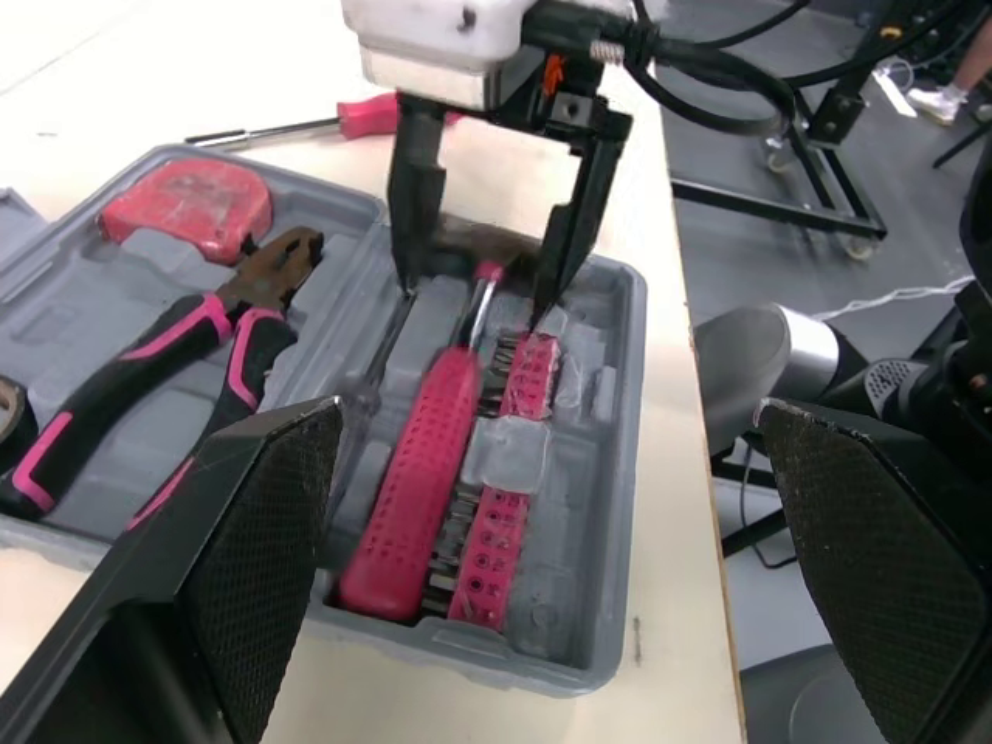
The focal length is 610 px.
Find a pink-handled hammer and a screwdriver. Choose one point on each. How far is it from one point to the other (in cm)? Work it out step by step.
Pink-handled hammer: at (414, 504), depth ≈ 18.6 cm
Screwdriver: at (368, 113), depth ≈ 35.4 cm
Gap across the image ≈ 19.7 cm
Depth gap = 35.4 − 18.6 = 16.8 cm
Total distance = √(gap across the image² + depth gap²) = √(19.7² + 16.8²) = 25.9 cm
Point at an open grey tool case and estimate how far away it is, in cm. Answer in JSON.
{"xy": [606, 510], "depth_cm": 20.7}
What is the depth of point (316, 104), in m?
0.384
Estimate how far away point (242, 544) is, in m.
0.063
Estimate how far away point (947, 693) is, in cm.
5.8
